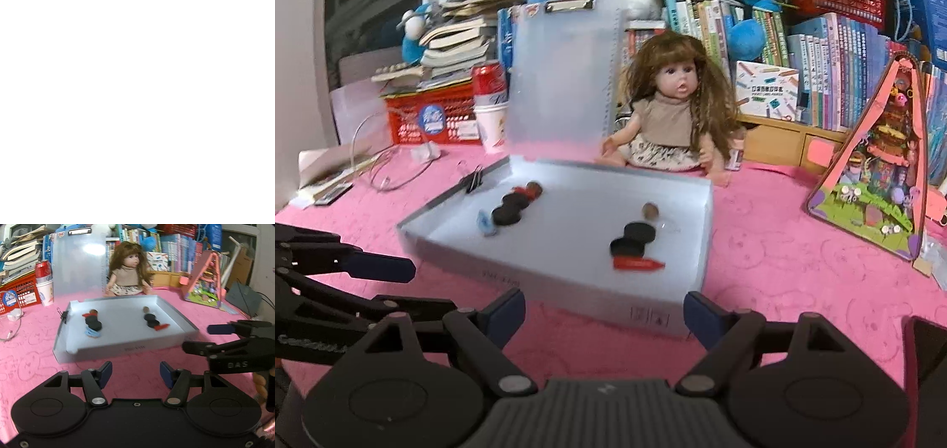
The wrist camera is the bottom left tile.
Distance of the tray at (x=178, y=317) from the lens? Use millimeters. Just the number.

342

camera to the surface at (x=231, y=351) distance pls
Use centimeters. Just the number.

9.8

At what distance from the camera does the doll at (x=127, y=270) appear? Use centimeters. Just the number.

47.4

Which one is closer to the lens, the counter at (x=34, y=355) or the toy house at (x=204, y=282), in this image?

counter

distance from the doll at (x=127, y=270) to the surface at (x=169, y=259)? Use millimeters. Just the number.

270

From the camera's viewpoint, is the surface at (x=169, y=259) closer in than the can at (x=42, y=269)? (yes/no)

no

